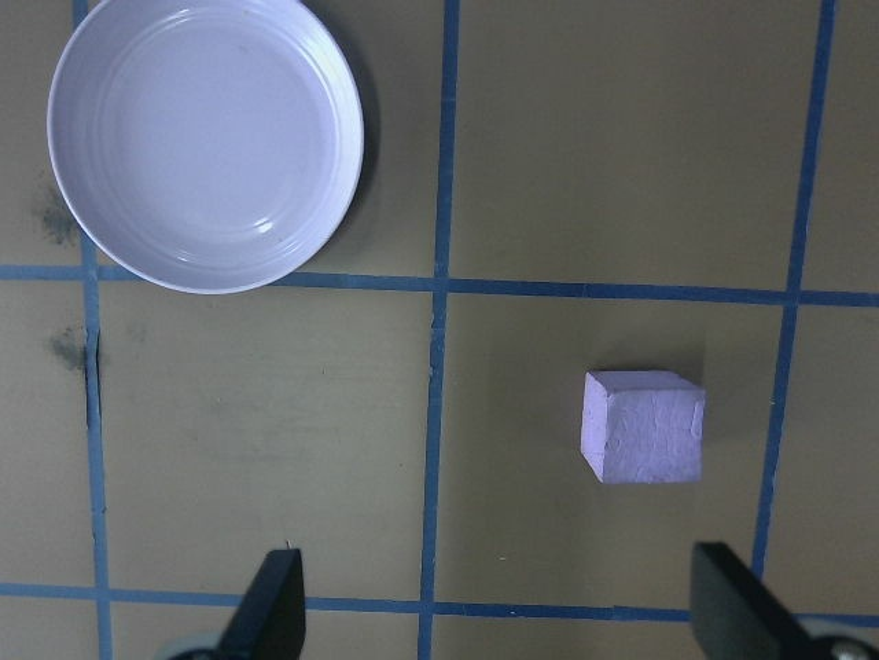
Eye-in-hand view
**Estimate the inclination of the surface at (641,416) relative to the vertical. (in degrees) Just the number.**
87

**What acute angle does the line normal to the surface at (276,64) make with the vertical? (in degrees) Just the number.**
8

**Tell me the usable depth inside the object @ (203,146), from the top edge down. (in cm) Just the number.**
2.4

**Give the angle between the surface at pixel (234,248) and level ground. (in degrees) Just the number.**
22

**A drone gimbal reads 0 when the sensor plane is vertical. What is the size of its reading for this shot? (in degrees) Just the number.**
81

